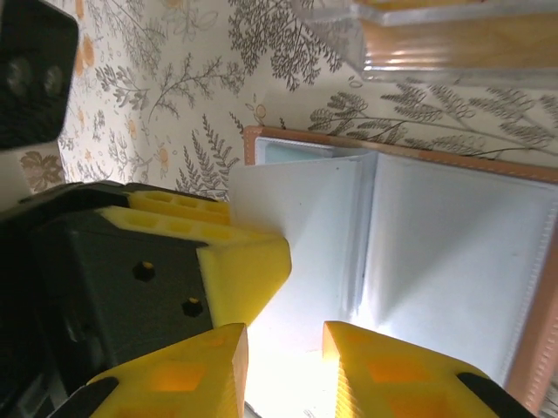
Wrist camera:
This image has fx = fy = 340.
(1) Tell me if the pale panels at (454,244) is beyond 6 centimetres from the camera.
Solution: Yes
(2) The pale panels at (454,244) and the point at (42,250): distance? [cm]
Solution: Just about 14.1 centimetres.
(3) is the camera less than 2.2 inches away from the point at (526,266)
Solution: No
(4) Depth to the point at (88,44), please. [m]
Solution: The camera is 0.336 metres from the point at (88,44).
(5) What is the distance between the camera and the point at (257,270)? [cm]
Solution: 11.1 centimetres from the camera.
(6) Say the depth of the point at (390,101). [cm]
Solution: Its depth is about 13.7 centimetres.
